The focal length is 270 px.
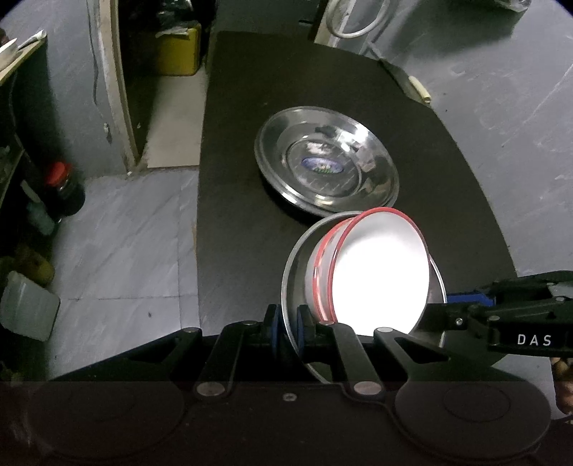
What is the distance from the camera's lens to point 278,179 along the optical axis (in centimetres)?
23.3

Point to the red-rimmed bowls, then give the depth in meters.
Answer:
[379,272], 0.166 meters

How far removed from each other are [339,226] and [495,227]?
39.0 centimetres

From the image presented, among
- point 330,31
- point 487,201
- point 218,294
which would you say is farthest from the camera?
point 330,31

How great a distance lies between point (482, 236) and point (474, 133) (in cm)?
21.9

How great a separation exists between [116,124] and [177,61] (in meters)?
0.83

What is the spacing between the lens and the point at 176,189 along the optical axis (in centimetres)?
105.6

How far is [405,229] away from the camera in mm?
159

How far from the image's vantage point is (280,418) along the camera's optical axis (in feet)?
0.16

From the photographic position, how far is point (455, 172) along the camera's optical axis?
0.39 metres

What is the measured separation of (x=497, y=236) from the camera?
353mm

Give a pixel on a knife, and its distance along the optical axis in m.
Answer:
(417,88), 0.488 m

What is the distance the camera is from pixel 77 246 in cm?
83.6

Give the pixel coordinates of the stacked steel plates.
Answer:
[326, 165]

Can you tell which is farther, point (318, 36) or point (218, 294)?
point (318, 36)

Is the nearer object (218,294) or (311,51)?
(218,294)

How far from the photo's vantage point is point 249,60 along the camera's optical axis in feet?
1.23

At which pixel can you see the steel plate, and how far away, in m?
(290, 286), 0.149 m

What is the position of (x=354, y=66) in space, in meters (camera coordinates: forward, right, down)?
(0.465, 0.135, -0.386)

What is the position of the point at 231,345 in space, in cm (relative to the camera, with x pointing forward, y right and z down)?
(8.2, -2.0, 3.3)

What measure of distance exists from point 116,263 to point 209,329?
90.1cm
